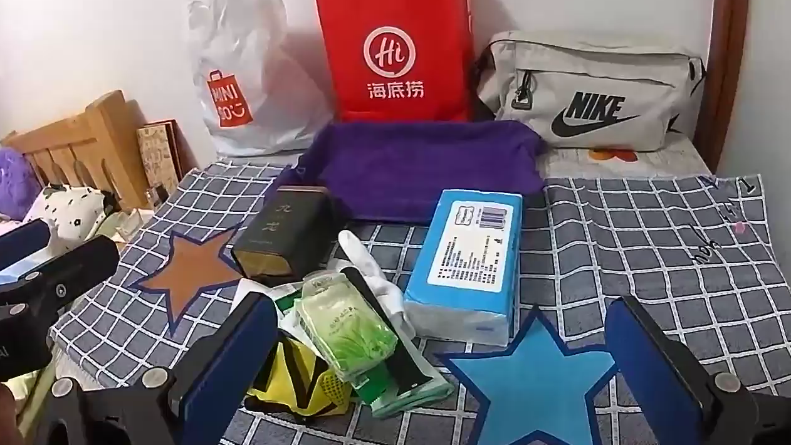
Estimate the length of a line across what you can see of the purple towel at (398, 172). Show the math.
Real span ≈ 35.7 cm
Opposite edges: (282, 173), (537, 171)
Span in pixels = √((537 − 282)² + (173 − 171)²) = 255 px
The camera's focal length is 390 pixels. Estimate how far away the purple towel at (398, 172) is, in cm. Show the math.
Depth = focal length × real span ÷ span in pixels = 390 × 35.7 ÷ 255 = 54.6 cm
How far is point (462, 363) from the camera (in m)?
0.311
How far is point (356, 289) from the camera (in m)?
0.309
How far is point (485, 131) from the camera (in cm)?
60.4
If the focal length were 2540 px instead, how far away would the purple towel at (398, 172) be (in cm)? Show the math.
Depth = focal length × real span ÷ span in pixels = 2540 × 35.7 ÷ 255 = 355.6 cm
